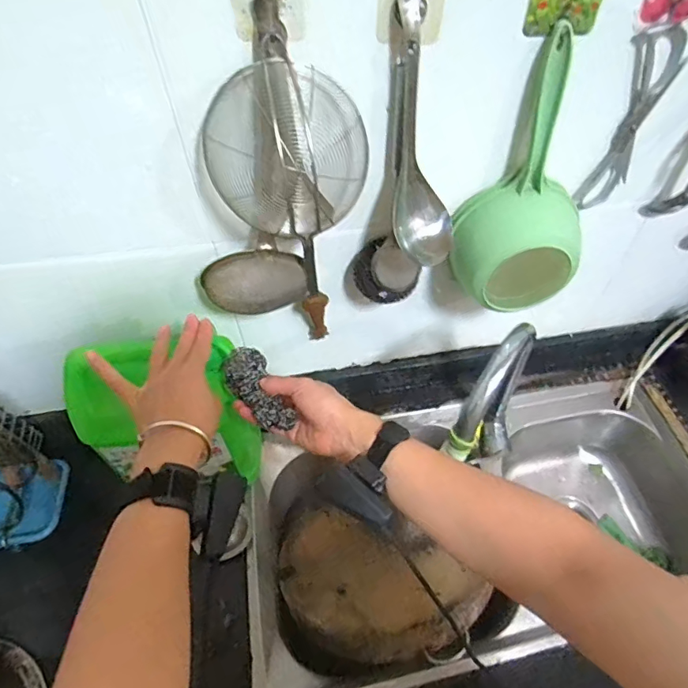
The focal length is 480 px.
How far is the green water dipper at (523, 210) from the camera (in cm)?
54.3
